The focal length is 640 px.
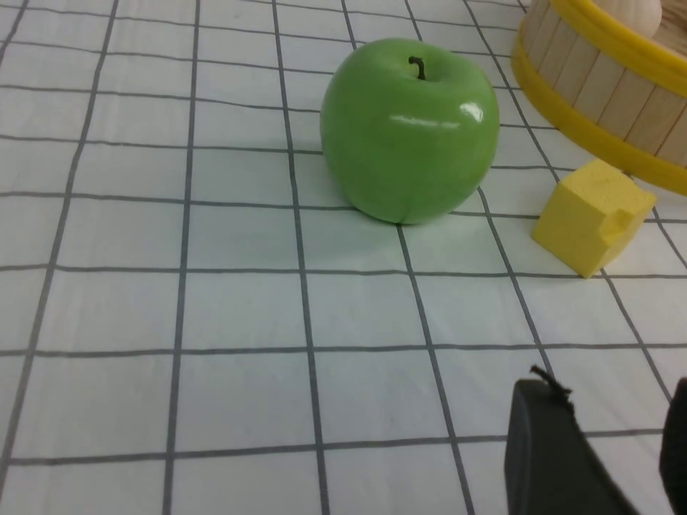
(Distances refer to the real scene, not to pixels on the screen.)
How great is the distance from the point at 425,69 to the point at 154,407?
0.175 metres

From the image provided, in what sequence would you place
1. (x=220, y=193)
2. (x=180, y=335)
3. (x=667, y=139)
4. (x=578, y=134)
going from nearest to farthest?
(x=180, y=335), (x=220, y=193), (x=667, y=139), (x=578, y=134)

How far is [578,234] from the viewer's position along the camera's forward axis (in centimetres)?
29.7

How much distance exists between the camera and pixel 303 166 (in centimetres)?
32.5

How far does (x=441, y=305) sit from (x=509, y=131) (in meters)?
0.152

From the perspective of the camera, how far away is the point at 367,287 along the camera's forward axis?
277 millimetres

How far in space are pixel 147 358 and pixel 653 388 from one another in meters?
0.203

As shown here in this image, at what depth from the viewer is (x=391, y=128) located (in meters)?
0.264

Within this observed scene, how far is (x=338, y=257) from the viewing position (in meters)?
0.286

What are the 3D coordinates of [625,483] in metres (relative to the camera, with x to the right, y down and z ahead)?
(0.103, 0.083, 0.233)

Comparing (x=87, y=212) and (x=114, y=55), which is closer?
(x=87, y=212)

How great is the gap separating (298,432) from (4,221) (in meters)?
0.149

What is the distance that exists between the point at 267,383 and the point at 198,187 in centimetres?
11.0

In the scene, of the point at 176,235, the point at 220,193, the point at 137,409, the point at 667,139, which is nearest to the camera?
the point at 137,409

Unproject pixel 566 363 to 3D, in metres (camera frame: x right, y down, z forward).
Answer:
(0.093, 0.044, 0.267)

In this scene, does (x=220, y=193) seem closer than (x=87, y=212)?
No

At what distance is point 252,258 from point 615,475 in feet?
0.542

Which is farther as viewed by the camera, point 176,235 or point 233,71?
point 233,71

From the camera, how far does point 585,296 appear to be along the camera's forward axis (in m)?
0.296

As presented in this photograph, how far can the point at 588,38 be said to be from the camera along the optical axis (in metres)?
0.357

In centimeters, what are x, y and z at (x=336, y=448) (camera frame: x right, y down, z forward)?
(-0.2, 6.6, 22.3)

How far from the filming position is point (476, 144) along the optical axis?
0.273 meters

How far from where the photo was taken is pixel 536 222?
329 millimetres
